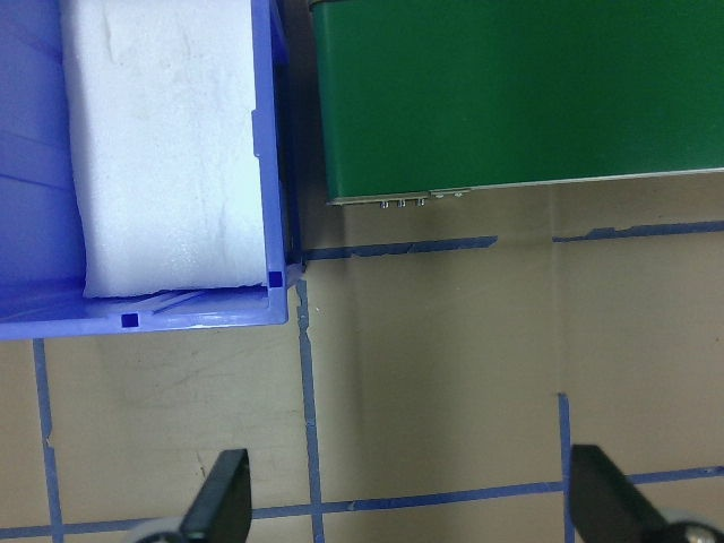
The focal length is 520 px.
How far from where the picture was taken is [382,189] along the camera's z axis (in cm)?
40.9

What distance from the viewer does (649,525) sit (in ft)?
0.359

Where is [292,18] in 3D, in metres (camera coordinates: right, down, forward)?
(-0.066, -0.222, 0.461)

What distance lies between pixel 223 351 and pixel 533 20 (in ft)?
1.245

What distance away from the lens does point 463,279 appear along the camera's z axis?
48.2cm

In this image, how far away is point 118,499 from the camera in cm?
47.8

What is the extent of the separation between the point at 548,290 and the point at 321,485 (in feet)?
0.913

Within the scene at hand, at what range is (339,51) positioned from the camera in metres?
0.402

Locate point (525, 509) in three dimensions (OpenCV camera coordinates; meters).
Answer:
(0.151, 0.228, 0.498)

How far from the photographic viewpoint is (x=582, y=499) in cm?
13.8

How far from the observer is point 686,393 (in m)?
0.500

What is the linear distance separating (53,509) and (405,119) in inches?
18.38

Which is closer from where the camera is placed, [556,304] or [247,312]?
[247,312]

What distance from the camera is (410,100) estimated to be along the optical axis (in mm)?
407

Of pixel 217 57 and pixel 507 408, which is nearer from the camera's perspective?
pixel 217 57

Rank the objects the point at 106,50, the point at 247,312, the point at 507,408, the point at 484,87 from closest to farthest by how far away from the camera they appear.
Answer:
the point at 247,312 → the point at 484,87 → the point at 106,50 → the point at 507,408

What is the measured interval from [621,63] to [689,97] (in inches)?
2.41

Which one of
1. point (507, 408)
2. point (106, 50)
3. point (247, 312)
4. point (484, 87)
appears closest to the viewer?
point (247, 312)

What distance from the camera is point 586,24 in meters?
0.409

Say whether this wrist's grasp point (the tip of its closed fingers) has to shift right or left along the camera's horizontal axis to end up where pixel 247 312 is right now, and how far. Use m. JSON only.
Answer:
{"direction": "left", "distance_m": 0.089}

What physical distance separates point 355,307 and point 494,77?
8.89 inches

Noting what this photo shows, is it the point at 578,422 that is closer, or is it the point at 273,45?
the point at 273,45

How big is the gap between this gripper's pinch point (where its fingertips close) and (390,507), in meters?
0.369

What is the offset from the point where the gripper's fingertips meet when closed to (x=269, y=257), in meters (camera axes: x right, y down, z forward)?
(-0.075, -0.067, 0.181)

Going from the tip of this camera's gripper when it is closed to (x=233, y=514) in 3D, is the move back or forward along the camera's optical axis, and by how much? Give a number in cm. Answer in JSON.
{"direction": "back", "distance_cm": 3.1}

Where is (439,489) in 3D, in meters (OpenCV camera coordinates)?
(0.068, 0.206, 0.492)

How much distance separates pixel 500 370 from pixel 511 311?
56 millimetres
